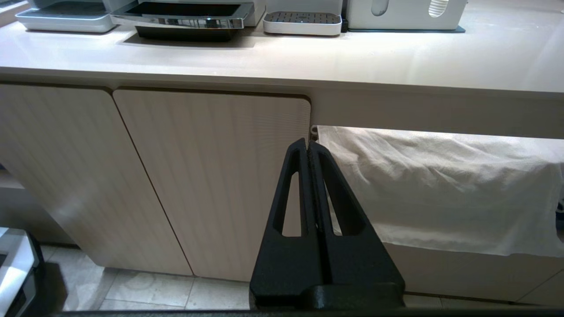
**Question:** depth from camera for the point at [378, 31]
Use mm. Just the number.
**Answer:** 723

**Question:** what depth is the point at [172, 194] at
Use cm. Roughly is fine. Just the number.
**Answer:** 80

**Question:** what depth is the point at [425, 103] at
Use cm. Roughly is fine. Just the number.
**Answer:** 54

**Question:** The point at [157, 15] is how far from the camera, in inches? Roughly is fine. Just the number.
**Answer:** 25

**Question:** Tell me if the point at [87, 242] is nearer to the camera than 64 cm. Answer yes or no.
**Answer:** No

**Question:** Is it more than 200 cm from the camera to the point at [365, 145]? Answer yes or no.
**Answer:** No

